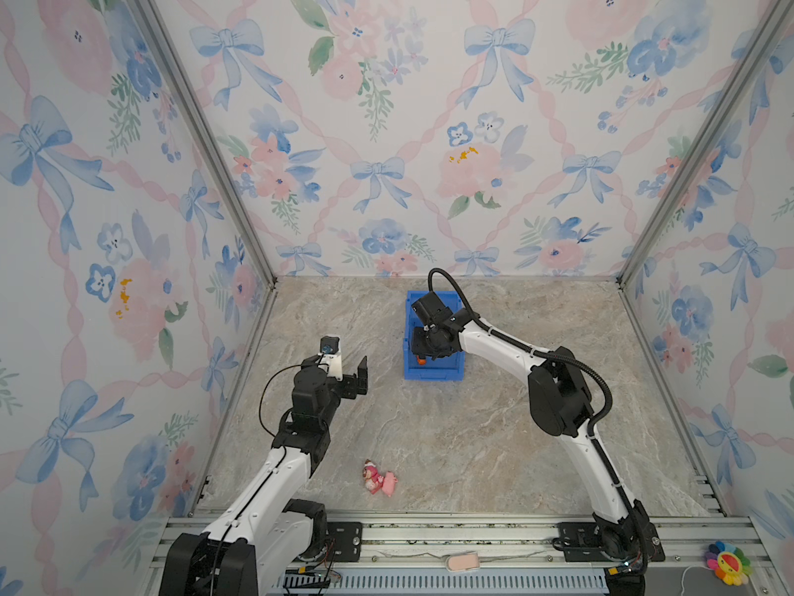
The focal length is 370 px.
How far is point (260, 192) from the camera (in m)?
1.018
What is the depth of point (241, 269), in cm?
110.6
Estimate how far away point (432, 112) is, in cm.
87.2
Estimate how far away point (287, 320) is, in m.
1.125
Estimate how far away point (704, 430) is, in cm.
91.6
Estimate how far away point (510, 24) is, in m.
0.740
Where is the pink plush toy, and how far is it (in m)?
(376, 483), 0.799 m
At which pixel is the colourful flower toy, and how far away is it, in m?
(730, 563), 0.715 m
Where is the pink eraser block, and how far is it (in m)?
(457, 562), 0.708 m
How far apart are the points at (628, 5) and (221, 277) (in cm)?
109.4
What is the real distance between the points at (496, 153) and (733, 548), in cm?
99.3
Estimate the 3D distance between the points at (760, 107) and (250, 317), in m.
1.374
